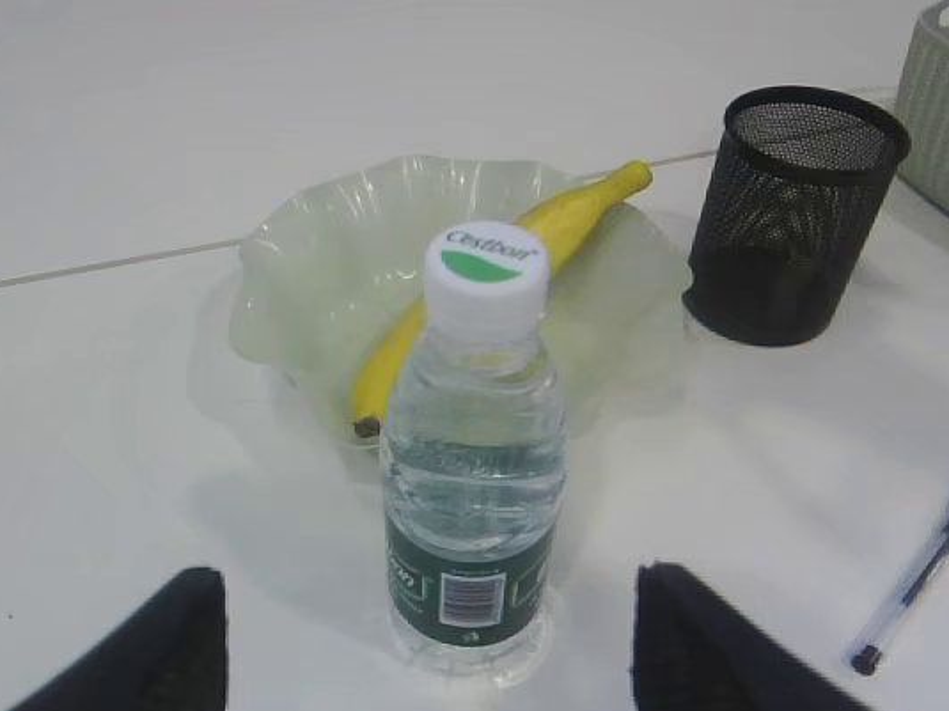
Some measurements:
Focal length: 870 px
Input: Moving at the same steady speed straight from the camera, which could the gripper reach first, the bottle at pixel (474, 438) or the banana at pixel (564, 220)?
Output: the bottle
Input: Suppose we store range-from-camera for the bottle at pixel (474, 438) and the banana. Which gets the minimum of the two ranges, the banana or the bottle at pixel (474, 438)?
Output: the bottle
